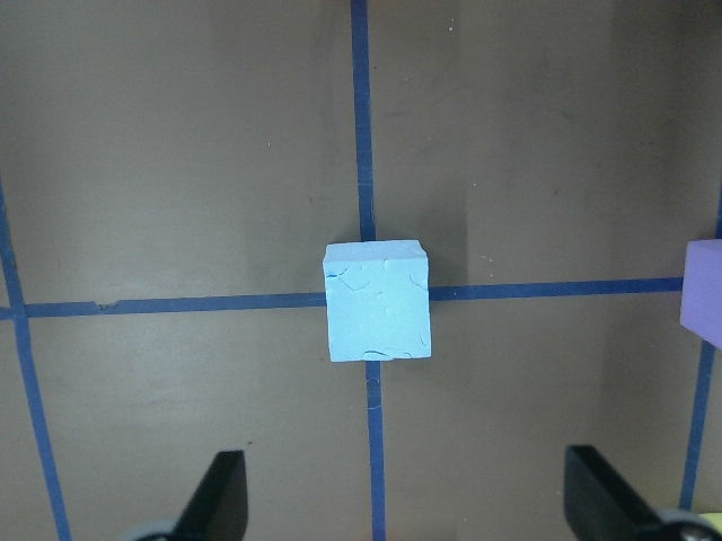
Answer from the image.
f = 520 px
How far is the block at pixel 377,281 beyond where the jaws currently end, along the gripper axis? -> 141 mm
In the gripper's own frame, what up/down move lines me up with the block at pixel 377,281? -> up by 36 mm
